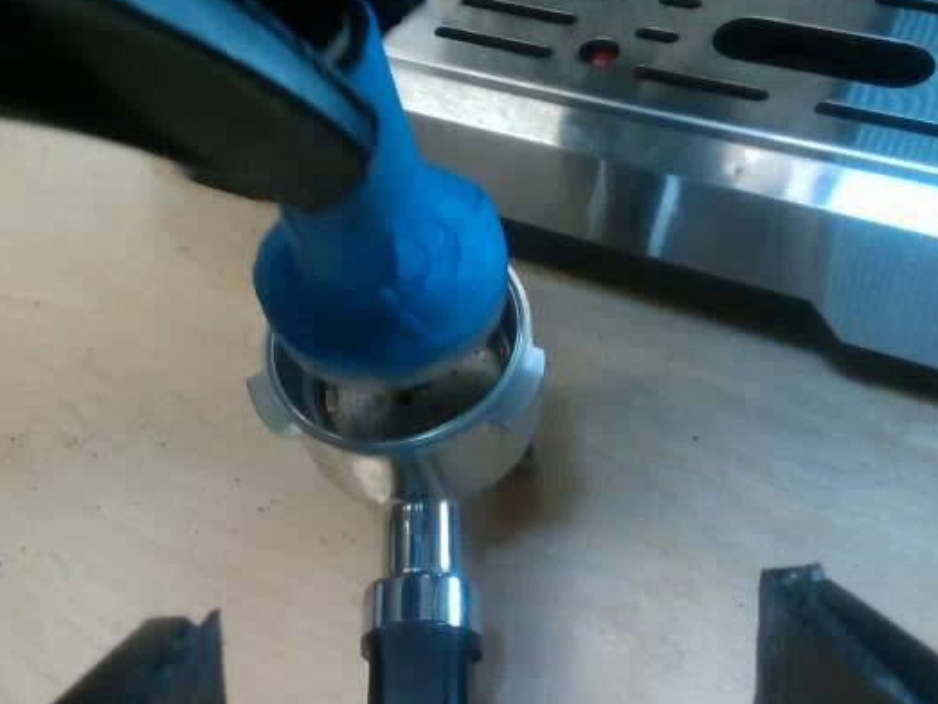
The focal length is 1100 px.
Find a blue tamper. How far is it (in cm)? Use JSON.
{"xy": [386, 279], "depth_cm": 19.7}
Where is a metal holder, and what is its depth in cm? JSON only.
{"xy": [402, 447], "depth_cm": 22.4}
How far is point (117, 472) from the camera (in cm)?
31.2
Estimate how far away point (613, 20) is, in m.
0.31
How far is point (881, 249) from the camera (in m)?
0.26
